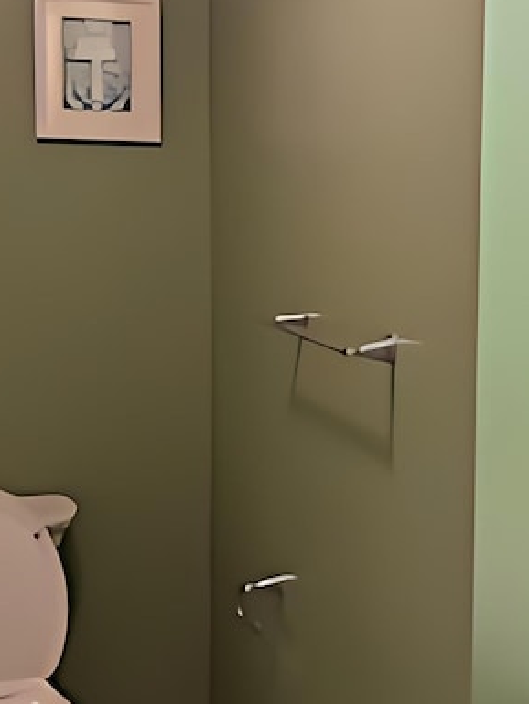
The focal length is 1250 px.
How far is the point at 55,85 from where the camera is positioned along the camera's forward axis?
2.83 meters

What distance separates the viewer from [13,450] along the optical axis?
9.64ft

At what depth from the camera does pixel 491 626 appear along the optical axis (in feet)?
5.35

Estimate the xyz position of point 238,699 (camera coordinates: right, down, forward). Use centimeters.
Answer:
(-5, 77, 285)

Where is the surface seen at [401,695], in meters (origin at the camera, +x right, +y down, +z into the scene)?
(0.20, 0.51, 1.87)

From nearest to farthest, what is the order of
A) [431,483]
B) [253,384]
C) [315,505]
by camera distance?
[431,483] → [315,505] → [253,384]

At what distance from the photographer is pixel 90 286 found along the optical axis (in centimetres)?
293

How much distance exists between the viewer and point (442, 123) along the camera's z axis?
1.66m

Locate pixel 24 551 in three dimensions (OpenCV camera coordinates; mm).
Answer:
(-518, 433, 2817)

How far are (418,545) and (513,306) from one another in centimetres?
41

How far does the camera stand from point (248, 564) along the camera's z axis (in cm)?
274

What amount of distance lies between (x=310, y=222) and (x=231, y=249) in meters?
0.58

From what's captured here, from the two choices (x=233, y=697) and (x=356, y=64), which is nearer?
(x=356, y=64)

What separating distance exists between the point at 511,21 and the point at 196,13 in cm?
150

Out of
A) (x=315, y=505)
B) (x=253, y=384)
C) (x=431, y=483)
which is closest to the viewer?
(x=431, y=483)

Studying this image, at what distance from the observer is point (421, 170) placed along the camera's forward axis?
1.73 metres

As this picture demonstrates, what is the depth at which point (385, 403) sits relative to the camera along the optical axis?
1.89 meters

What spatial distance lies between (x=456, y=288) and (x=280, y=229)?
82 centimetres

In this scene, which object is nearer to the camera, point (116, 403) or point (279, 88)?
point (279, 88)

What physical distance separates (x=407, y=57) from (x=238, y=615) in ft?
4.77

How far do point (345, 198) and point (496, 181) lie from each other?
506 millimetres

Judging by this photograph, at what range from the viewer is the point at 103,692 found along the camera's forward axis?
3089mm
